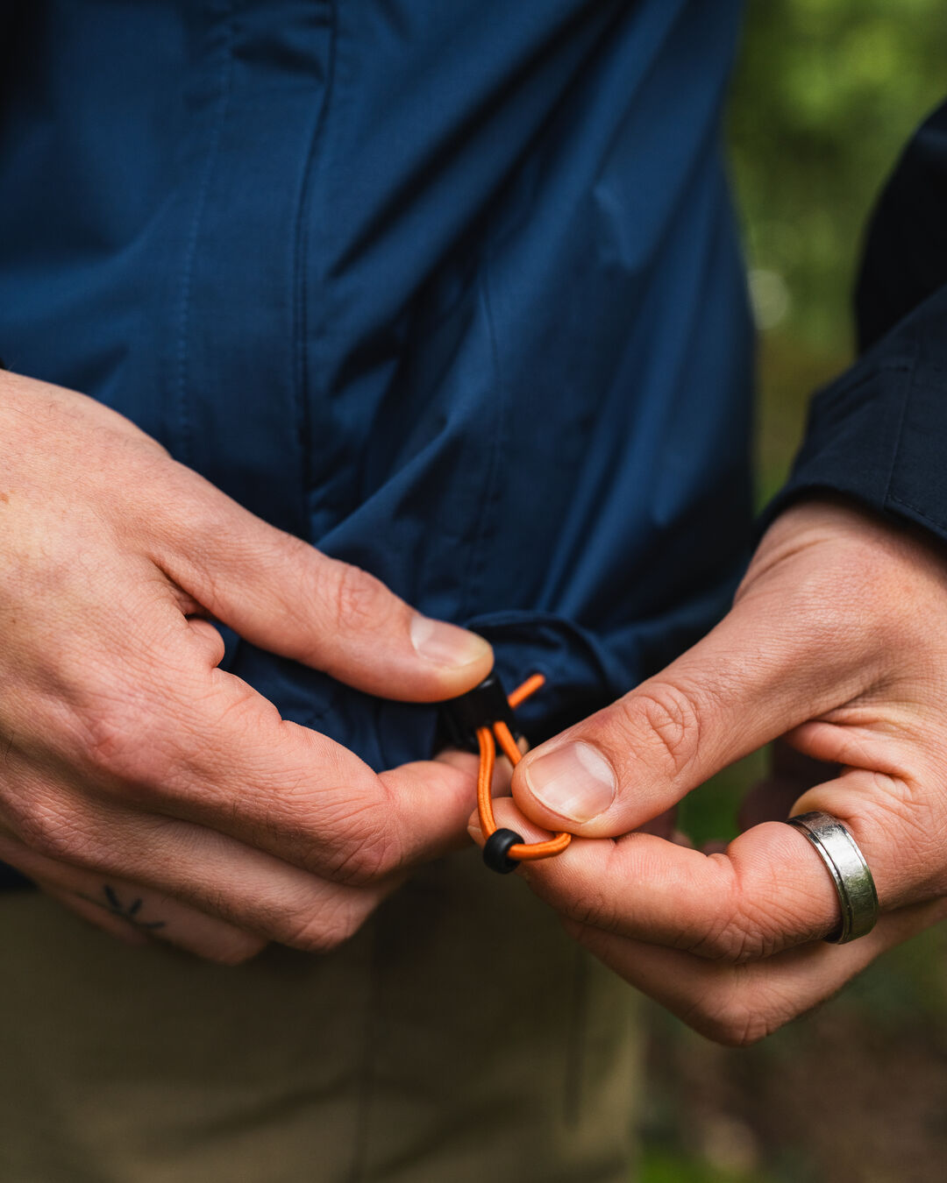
What's the physical length of the silver ring seen at <843, 873>? -> 22 mm.
How much is the width of the black cord lock seen at <476, 715>? -> 14 mm.
Find the true width of the orange cord loop. -> 17 mm.
Find the depth of the silver ring seen at <843, 873>. -> 221 mm.
